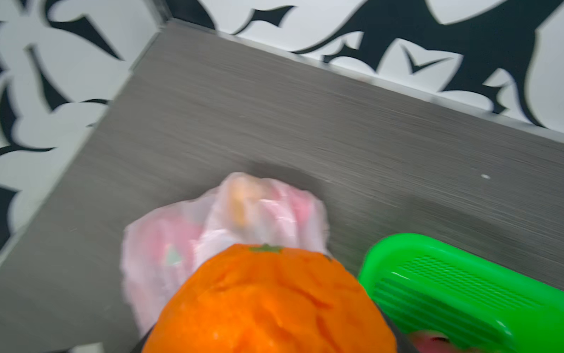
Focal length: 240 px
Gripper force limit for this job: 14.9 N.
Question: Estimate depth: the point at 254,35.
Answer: About 52.6 cm.

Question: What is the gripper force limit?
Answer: The gripper force limit is 14.9 N.

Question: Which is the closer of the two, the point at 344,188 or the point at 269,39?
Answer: The point at 344,188.

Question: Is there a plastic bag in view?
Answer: Yes, a thin, see-through one.

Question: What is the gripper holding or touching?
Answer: A bumpy orange object, like a mandarin

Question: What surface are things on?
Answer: They are on a grey, wood-look surface beside black-and-white patterned walls.

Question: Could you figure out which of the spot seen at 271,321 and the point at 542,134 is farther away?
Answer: The point at 542,134.

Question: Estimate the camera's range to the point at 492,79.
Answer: About 42.6 cm.

